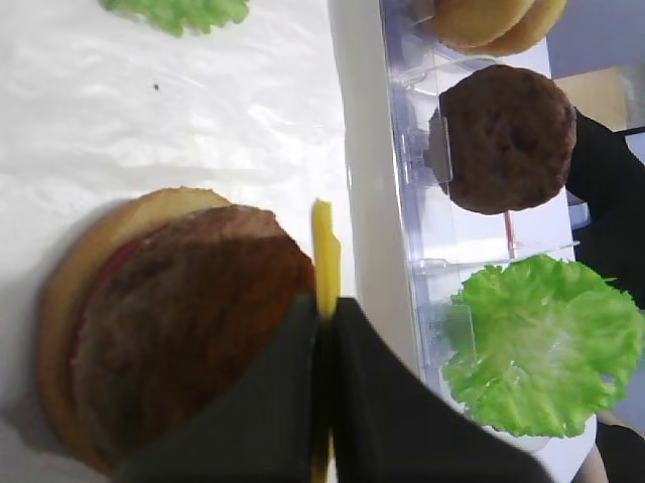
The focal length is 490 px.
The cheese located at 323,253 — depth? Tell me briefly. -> The depth is 12.1 centimetres.
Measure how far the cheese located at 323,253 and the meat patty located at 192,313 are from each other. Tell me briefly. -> Close to 4.1 centimetres.
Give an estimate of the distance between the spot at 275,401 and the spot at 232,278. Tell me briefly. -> Roughly 7.6 centimetres.
